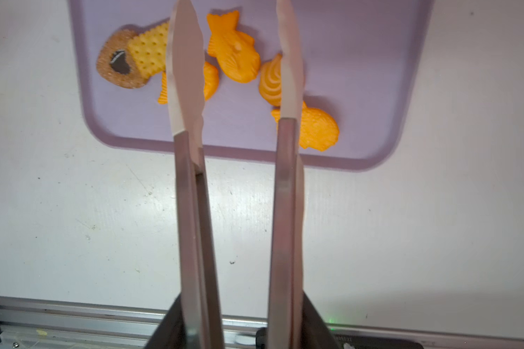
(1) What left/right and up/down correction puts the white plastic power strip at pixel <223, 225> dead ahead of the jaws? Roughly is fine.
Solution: I can't answer that: there isn't a white plastic power strip in the photo.
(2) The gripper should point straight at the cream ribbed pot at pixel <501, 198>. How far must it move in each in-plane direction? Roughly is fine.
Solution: There isn't a cream ribbed pot in this view.
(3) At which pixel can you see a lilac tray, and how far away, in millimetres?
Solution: <355, 29>, 207 millimetres
